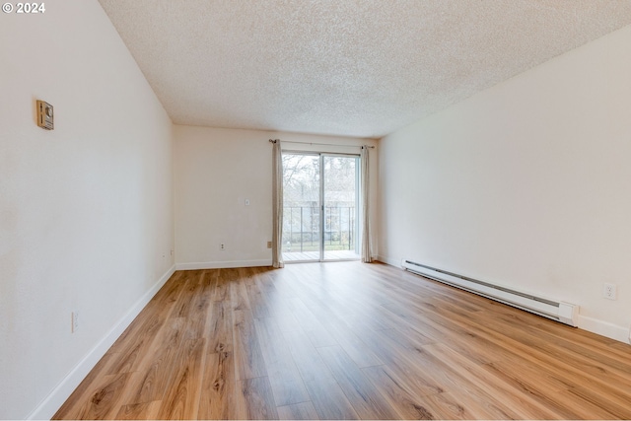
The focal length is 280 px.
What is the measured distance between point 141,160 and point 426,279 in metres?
4.00

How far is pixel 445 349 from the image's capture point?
2064 millimetres

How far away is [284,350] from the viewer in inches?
81.4

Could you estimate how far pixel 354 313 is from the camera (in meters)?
2.82

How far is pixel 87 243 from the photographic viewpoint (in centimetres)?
176

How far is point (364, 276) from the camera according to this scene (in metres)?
4.35

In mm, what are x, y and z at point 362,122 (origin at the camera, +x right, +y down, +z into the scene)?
(764, -1432, 4617)

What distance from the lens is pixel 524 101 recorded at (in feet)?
9.52

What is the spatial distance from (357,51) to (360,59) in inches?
5.6

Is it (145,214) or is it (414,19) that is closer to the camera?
(414,19)

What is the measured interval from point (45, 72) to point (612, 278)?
13.1ft

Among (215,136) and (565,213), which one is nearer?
(565,213)

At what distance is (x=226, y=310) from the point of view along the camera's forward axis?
9.55 feet

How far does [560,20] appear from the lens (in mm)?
2096

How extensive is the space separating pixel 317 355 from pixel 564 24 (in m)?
3.08

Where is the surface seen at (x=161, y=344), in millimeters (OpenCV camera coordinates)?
(-1175, 1021, 2154)

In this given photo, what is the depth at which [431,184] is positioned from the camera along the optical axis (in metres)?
4.25

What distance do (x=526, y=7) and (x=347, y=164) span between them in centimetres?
387

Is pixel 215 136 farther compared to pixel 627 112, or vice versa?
pixel 215 136

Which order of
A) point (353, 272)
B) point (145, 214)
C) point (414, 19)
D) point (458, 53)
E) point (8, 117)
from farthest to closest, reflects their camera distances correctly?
point (353, 272), point (145, 214), point (458, 53), point (414, 19), point (8, 117)

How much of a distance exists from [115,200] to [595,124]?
13.1ft

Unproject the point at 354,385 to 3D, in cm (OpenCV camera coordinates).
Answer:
(23, 102, 164)

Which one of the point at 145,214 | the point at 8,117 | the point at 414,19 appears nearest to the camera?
the point at 8,117
